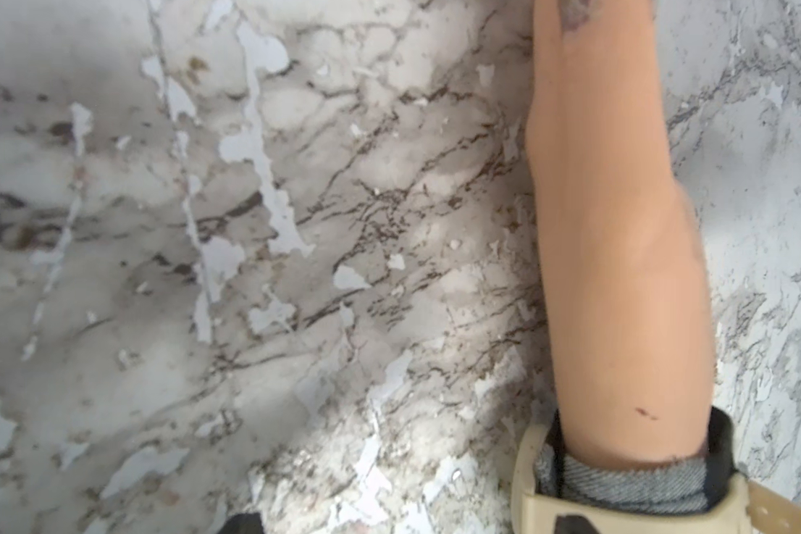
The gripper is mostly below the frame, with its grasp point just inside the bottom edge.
1. Horizontal alignment with the plaid sleeve seen at (684, 487) requires moving which way, left or right?
A: left
B: right
B: right
2. What's the forward offset of the plaid sleeve seen at (684, 487) from the fingertips along the tool axis in cm?
2.5 cm
